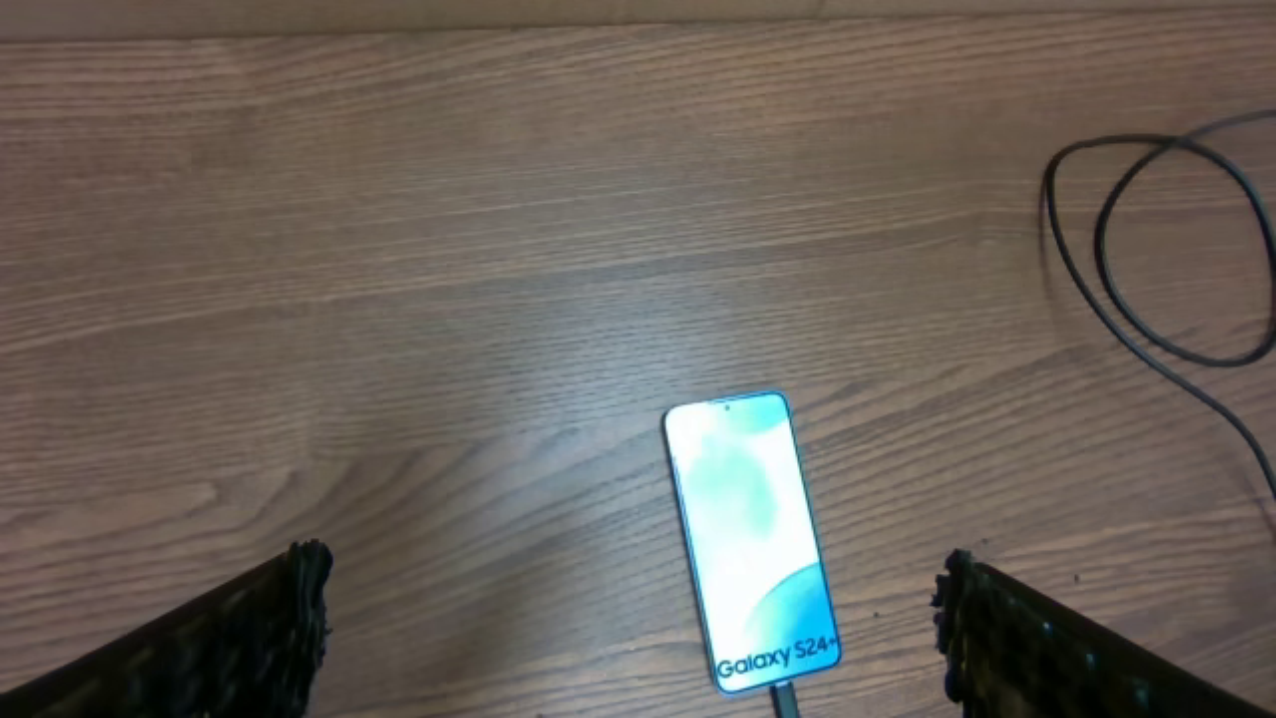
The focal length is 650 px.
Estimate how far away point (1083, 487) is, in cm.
41.7
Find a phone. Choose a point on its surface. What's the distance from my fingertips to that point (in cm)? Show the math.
Where the fingertips would meet: pixel (632, 589), depth ≈ 9.5 cm
Phone: pixel (768, 621), depth ≈ 35.5 cm
Ahead = object depth - fingertip depth = 35.5 - 9.5 = 26.0 cm
Right of the fingertips ≈ 7.2 cm
Down from the fingertips ≈ 11.0 cm
Straight-line distance = √(ahead² + right² + down²) = √(26.0² + 7.2² + 11.0²) = 29.1 cm
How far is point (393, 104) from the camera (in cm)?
38.3
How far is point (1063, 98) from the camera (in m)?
0.478
